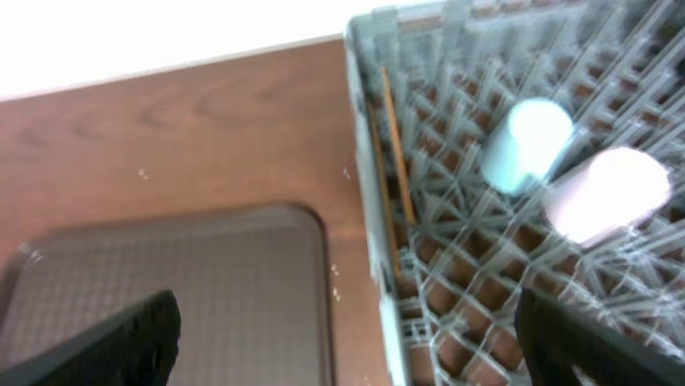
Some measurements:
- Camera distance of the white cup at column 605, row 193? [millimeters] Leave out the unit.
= 295
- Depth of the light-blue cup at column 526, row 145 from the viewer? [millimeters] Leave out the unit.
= 323
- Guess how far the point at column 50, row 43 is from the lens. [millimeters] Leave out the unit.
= 512
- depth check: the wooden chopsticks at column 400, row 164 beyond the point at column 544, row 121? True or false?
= True.
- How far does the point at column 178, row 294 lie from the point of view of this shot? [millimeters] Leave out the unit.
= 407
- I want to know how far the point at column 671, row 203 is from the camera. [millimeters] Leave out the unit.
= 372
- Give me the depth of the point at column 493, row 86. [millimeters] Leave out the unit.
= 461
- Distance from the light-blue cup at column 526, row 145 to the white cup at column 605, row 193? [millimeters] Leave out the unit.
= 75
